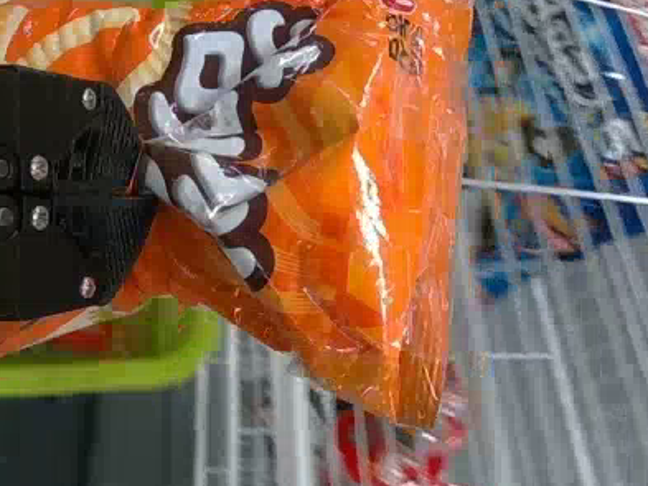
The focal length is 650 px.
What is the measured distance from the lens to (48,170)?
142mm

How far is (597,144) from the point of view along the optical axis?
43.4cm

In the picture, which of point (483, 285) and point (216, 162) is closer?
point (216, 162)

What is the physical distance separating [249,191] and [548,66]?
0.369 metres

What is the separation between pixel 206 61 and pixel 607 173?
32.9cm

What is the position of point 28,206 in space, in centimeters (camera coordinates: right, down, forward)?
(-6.1, -0.8, 13.8)

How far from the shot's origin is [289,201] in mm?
166

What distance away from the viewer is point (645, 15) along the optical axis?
439 mm

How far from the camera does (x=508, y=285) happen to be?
20.55 inches

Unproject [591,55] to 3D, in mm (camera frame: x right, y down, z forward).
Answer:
(192, -135, 445)

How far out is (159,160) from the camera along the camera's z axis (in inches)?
6.73

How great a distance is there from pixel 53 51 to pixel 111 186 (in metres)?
0.074

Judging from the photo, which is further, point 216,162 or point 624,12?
point 624,12

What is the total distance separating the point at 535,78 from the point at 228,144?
1.199 ft

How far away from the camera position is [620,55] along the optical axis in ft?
1.439

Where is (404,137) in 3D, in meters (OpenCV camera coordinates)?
(0.022, -0.028, 0.172)

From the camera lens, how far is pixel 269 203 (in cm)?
16.7

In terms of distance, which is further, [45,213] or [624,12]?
[624,12]

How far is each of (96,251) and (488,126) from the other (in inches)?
15.70

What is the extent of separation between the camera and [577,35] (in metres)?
0.450

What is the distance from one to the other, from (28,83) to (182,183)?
0.044 metres
